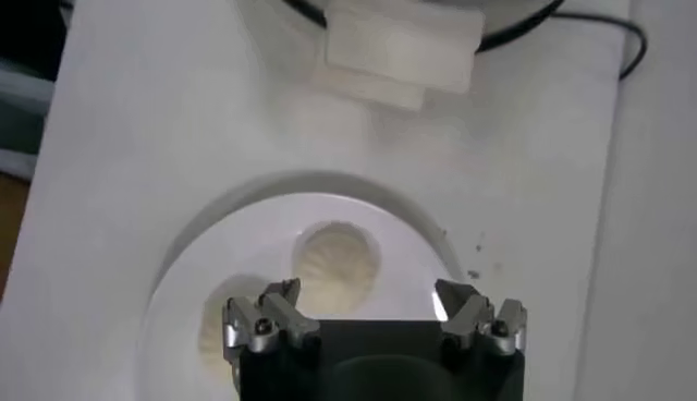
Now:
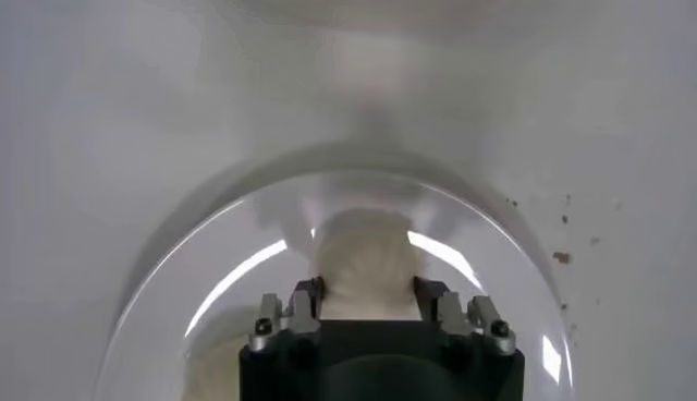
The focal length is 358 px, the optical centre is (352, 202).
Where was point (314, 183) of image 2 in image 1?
[304, 200]
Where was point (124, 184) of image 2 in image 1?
[169, 184]
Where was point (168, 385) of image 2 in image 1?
[181, 330]
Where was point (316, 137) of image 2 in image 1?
[309, 168]
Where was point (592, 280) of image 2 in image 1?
[496, 295]
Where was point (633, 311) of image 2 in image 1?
[523, 320]
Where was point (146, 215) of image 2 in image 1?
[182, 207]
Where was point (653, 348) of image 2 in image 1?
[535, 349]
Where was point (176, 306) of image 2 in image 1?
[196, 274]
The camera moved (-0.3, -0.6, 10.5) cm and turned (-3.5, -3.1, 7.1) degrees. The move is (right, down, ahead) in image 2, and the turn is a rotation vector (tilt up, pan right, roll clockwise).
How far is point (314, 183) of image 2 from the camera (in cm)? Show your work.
Same point in image 1: (304, 200)
Lens distortion: small
With the camera's turn undone = (304, 200) rotated by (3.5, 3.1, -7.1) degrees = (322, 183)
Shift in x = 322 - 314 = 8 px, too small to triangulate
Depth by eye: about 23.2 cm
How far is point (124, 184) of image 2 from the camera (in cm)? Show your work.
Same point in image 1: (169, 184)
Lens distortion: small
With the camera's turn undone = (169, 184) rotated by (3.5, 3.1, -7.1) degrees = (190, 184)
Shift in x = 190 - 124 = 66 px
Pixels from centre = 190 - 352 = -162 px
Depth = (focal length * move right - pixels from centre * move ahead) / shift = (358 * (-0.3) - (-162) * 10.5) / 66 = (-107.4 - (-1701)) / 66 = 1593.6 / 66 = 24.1 cm
